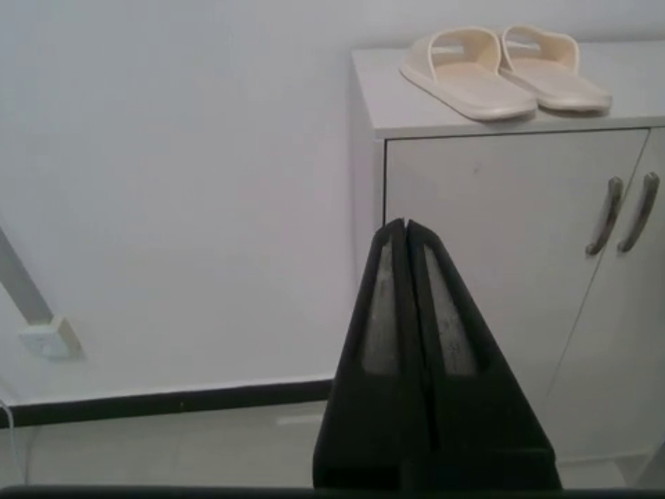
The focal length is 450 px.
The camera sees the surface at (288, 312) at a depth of 28.7 inches.
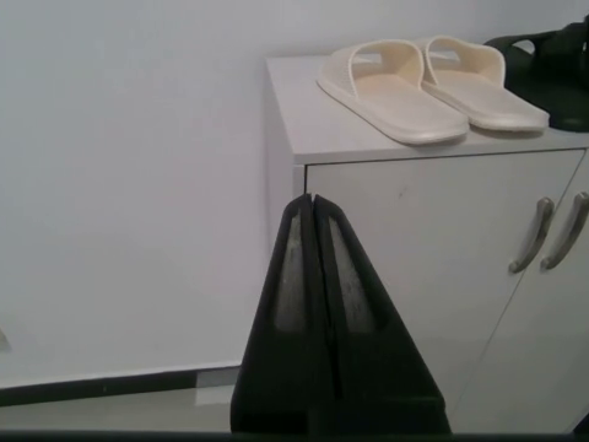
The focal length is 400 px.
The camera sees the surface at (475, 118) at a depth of 11.4 inches.
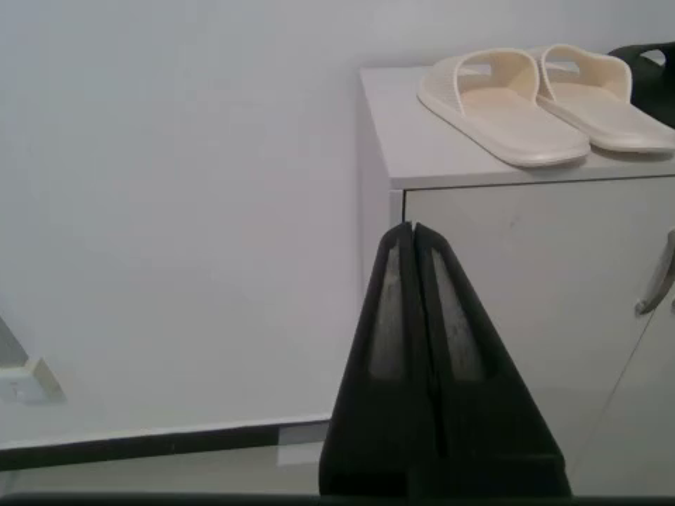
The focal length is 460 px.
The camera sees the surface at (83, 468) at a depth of 30.6 inches.
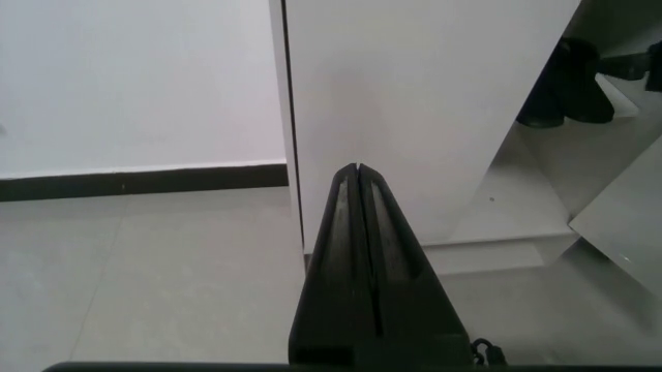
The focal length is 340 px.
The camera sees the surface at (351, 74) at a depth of 10.0 inches.
